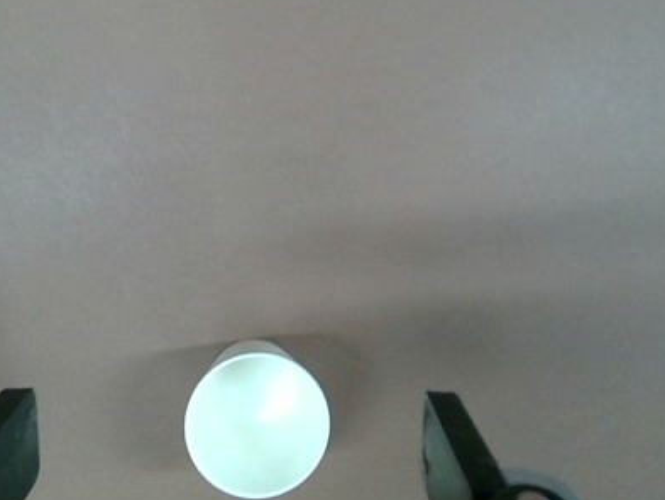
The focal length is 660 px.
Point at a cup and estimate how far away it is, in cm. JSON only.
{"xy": [271, 455], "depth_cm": 35.7}
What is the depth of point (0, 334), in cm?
42.1
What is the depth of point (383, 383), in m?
0.434
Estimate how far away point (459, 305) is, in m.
0.438
